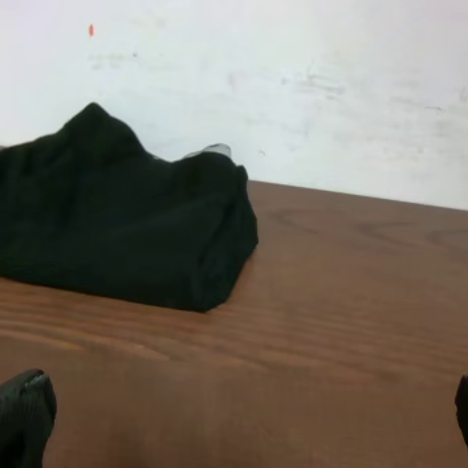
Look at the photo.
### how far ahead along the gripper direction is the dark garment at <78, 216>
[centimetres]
31.1 cm

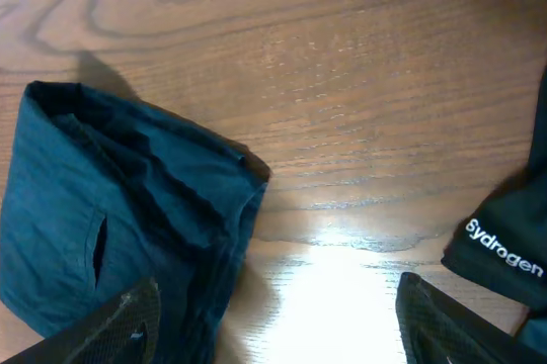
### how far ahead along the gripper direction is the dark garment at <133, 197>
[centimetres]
18.7 cm

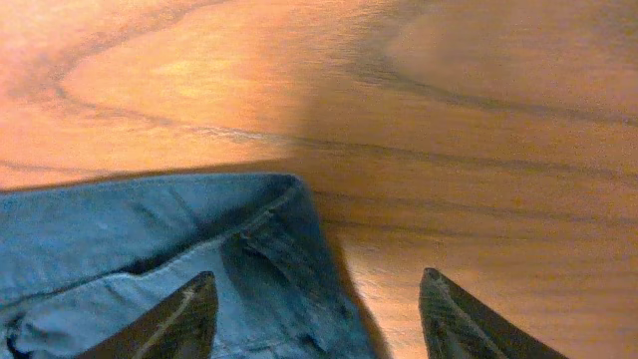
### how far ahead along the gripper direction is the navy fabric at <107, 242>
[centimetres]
3.7 cm

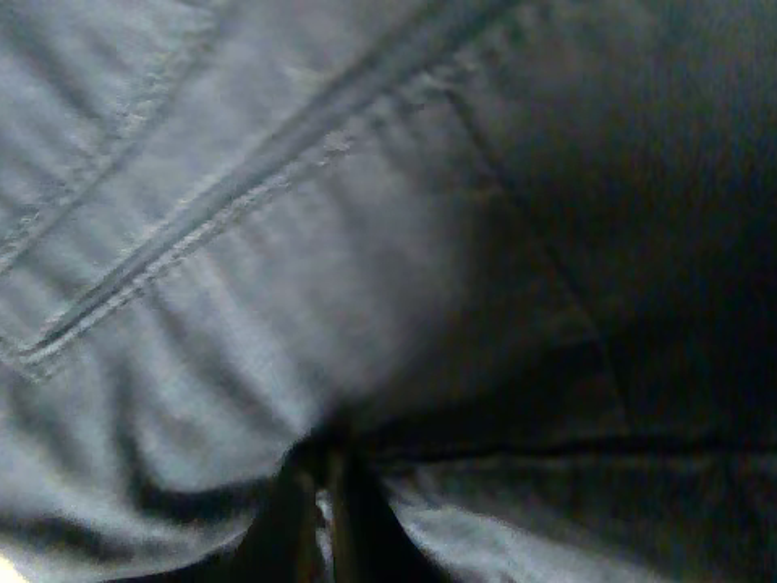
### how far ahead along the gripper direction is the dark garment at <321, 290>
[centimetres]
1.8 cm

